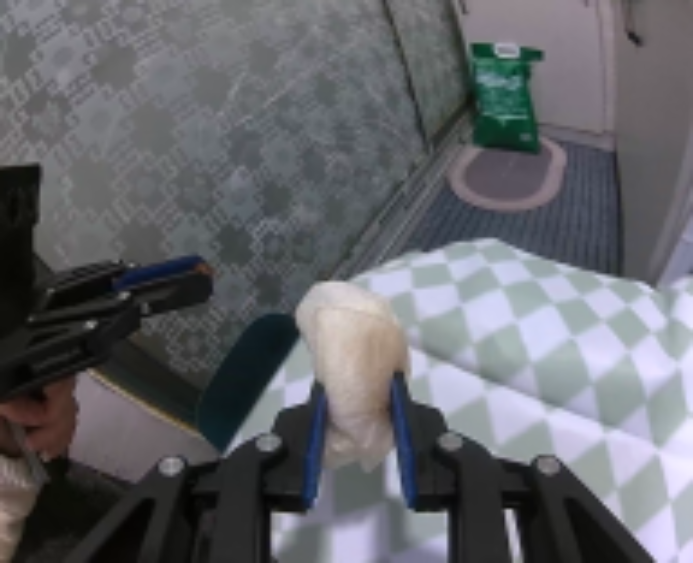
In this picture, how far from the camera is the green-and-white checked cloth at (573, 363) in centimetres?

13.4

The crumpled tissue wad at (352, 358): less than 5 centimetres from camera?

no

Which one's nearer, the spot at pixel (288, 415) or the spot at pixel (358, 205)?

spot at pixel (288, 415)

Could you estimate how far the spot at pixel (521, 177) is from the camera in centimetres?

93.2

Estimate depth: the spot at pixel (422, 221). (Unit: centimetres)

94.3

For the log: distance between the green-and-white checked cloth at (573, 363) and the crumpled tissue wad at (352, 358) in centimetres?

11.9

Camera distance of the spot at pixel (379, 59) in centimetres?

65.4

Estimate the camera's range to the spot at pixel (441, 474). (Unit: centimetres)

6.7

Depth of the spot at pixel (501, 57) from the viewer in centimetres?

86.9

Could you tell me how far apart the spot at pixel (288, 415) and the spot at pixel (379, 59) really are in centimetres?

81.5

